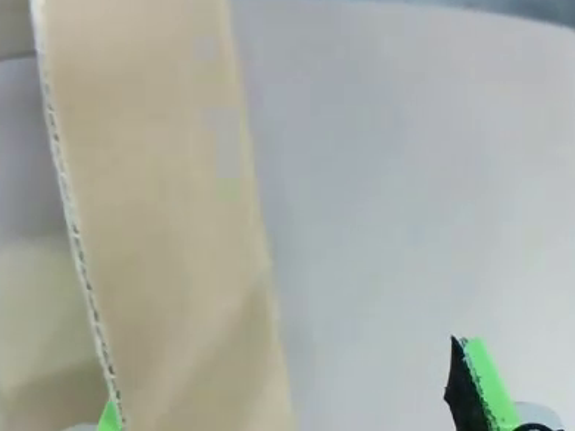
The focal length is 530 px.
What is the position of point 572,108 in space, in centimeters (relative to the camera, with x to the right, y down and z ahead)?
(30.4, -11.7, 50.9)

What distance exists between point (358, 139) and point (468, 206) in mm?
125

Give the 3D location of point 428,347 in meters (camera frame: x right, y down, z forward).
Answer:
(0.115, 0.107, 0.415)

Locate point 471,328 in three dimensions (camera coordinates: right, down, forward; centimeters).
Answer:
(15.9, 9.7, 43.9)

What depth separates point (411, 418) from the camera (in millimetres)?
410

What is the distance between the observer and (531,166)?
47.2 cm

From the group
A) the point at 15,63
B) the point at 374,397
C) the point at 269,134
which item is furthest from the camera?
the point at 374,397

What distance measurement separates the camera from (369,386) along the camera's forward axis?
0.387 metres

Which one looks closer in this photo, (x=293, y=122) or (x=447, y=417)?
(x=293, y=122)

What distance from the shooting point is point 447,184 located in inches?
16.39

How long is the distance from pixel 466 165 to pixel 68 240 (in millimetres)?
314

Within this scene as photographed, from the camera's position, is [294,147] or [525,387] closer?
[294,147]

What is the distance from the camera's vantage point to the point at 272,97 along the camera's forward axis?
1.106ft

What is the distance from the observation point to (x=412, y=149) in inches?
15.62

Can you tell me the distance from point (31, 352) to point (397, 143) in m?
0.285

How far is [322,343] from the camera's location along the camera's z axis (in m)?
0.363

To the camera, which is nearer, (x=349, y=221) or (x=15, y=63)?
(x=15, y=63)

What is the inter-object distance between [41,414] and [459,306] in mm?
329

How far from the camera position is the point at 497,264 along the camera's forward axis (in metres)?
0.453

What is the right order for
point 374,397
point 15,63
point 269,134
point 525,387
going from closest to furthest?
point 15,63 < point 269,134 < point 374,397 < point 525,387

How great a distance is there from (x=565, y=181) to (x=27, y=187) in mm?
490

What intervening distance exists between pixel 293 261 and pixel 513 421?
0.830 ft

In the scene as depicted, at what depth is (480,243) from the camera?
0.439 m
